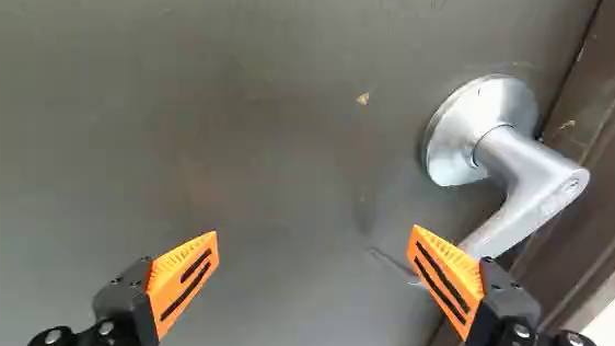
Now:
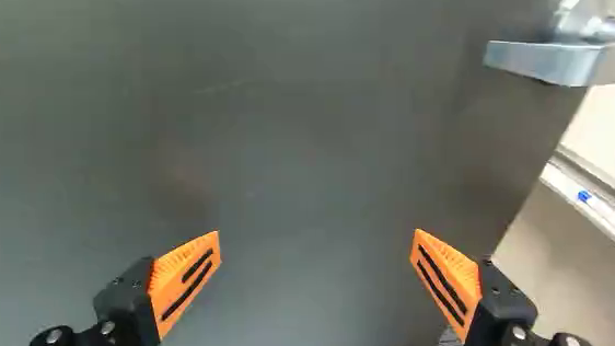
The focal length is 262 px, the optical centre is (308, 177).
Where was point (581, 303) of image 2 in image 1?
hidden
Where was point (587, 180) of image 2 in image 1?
hidden
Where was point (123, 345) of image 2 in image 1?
on the gripper
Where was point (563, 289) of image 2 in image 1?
hidden
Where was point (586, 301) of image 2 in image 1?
hidden
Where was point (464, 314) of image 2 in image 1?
on the gripper
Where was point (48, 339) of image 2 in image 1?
on the gripper
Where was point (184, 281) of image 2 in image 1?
on the gripper
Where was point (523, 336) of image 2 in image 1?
on the gripper
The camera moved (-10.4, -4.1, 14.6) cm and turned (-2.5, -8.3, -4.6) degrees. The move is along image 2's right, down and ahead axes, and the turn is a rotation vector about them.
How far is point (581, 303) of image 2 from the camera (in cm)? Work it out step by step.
Same point in image 1: hidden, so can't triangulate
Depth by eye ≈ 65.8 cm
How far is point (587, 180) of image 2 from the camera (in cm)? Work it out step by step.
Same point in image 1: hidden, so can't triangulate
Depth by eye ≈ 55.0 cm
